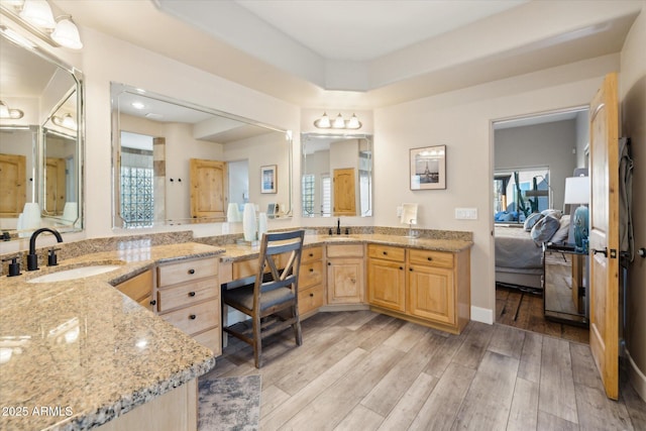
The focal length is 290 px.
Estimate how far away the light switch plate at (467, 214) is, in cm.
307.3
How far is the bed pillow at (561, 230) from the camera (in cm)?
374.0
